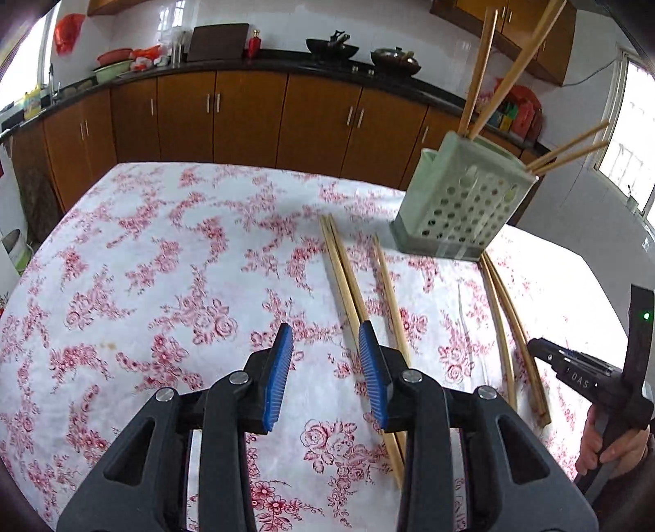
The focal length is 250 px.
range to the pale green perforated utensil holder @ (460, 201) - 223 mm
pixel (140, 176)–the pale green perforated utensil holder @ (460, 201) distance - 417 mm
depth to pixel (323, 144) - 1269 mm
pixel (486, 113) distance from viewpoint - 138 mm
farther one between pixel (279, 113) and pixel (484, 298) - pixel (279, 113)
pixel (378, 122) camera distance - 1176 mm
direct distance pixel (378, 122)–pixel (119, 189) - 1267 mm
